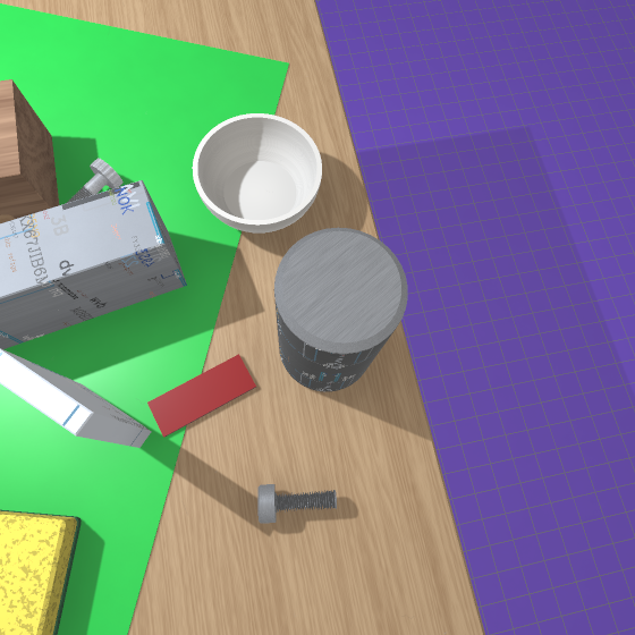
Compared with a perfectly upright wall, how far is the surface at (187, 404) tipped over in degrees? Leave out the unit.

90

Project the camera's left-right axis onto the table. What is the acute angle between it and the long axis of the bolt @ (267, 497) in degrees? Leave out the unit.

3

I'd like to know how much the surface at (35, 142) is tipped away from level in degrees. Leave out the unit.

90

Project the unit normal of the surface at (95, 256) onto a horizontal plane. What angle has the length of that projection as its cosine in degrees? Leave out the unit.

90

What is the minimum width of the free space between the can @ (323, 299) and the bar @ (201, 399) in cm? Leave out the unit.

2.3

